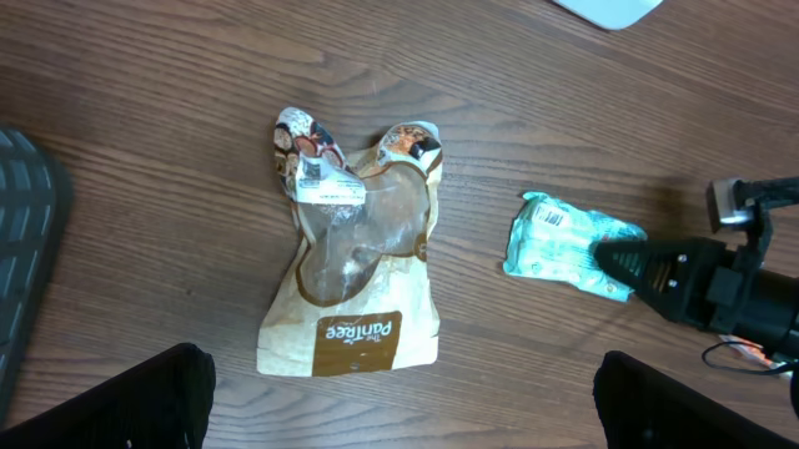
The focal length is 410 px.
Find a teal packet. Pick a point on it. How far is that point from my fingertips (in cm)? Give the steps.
Where the fingertips would meet: at (397, 369), depth ~ 9.5 cm
Teal packet: at (558, 231), depth ~ 35.4 cm
Ahead = object depth - fingertip depth = 35.4 - 9.5 = 25.9 cm
Right of the fingertips ~ 13.8 cm
Down from the fingertips ~ -2.9 cm
Straight-line distance = sqrt(ahead**2 + right**2 + down**2) = sqrt(25.9**2 + 13.8**2 + (-2.9)**2) = 29.5 cm
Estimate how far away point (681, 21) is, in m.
0.387
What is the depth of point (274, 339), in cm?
31.7
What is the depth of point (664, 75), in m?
0.389
